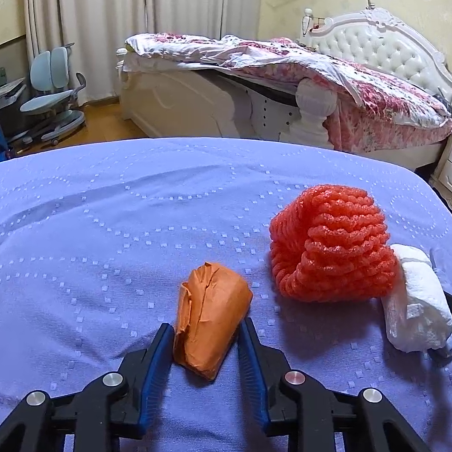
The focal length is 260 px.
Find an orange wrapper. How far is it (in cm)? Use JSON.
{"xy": [214, 298], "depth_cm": 11.8}
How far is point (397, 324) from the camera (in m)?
0.110
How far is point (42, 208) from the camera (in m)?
0.190
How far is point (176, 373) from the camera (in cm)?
11.4
